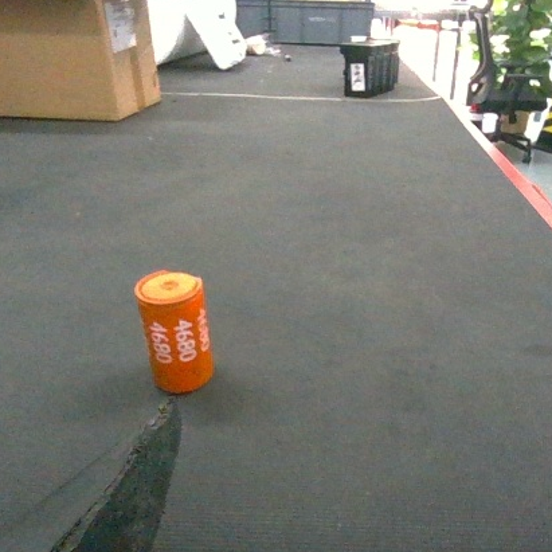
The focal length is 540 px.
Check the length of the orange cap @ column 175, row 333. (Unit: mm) 89 mm
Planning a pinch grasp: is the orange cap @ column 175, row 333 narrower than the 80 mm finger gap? yep
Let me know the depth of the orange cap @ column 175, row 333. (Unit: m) 0.364 m
